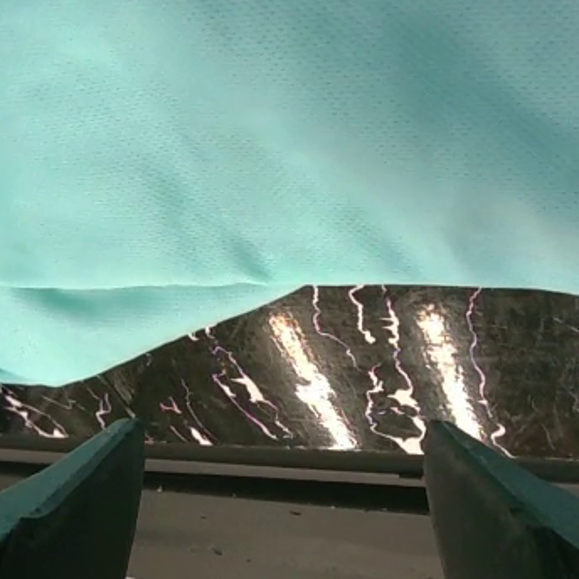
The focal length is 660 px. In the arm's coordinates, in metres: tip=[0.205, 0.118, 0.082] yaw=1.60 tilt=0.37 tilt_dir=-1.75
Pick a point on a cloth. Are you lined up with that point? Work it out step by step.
Cloth: at (37, 155)
Going straight down, the gripper lands at: (359, 268)
Error right in the picture ≈ -0.092 m
Error up in the picture ≈ 0.026 m
Picture right, in the arm's axes = (cos(yaw), sin(yaw)) = (cos(1.60), sin(1.60)) = (-0.029, 1.000)
Picture up, in the arm's axes = (-sin(yaw), cos(yaw)) = (-1.000, -0.029)
Move = error right × picture right + error up × picture up = -0.092 × (-0.029, 1.000) + 0.026 × (-1.000, -0.029) = (-0.023, -0.093) m
Goal = tip + move = (0.205, 0.118) + (-0.023, -0.093) = (0.182, 0.025) m
Length of the move = √((-0.023)² + (-0.093)²) = 0.096 m
Lined up (within 0.02 m)? 0.096 ≥ 0.02, so no
